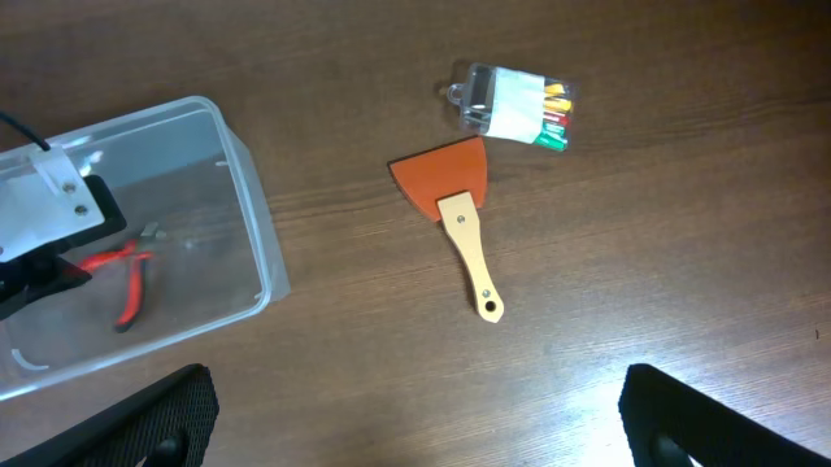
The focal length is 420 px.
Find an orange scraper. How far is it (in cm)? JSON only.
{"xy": [439, 175], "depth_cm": 42.9}
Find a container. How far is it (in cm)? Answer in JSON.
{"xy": [169, 157], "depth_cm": 41.1}
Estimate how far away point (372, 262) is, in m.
0.426
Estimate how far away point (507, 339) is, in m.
0.417
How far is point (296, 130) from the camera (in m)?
0.443
